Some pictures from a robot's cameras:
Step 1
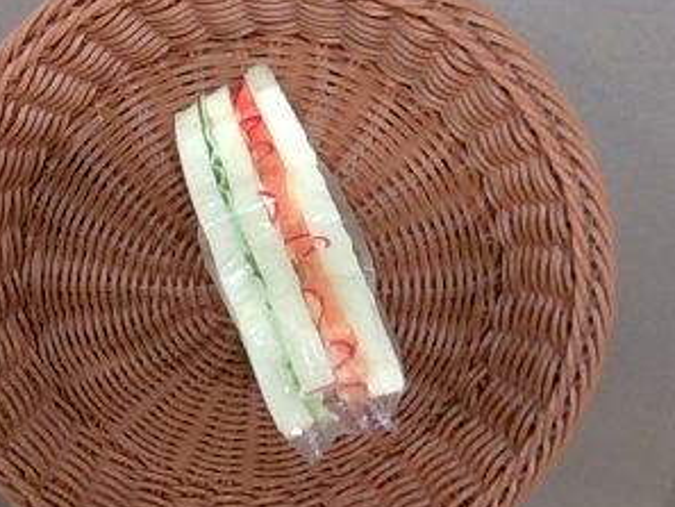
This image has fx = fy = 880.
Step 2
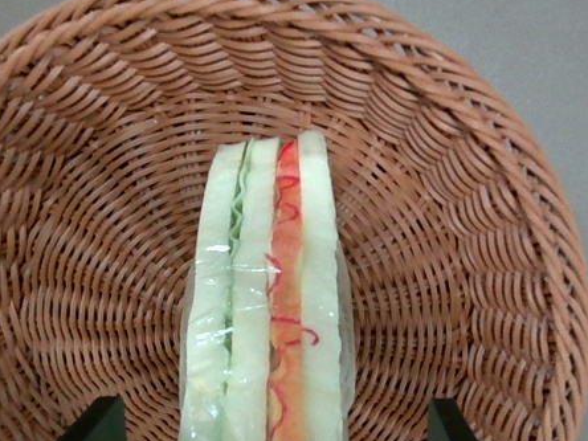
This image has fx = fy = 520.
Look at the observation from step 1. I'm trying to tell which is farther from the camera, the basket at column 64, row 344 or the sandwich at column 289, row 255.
the basket

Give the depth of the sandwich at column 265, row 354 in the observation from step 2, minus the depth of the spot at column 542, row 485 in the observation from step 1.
-29.8 cm

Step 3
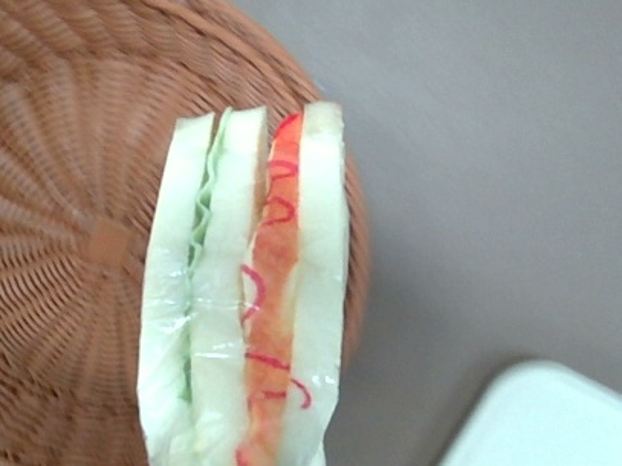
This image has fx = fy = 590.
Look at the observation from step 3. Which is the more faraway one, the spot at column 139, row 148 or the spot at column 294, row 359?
the spot at column 139, row 148

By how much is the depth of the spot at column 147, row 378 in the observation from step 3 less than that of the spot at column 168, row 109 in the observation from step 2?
10.1 cm

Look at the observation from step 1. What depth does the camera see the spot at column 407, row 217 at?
40.1 cm

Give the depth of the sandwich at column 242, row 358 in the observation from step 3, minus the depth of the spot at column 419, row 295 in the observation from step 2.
-10.1 cm

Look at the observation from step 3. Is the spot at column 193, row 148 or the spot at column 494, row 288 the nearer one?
the spot at column 193, row 148

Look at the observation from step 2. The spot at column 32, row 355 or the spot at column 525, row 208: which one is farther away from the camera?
the spot at column 32, row 355

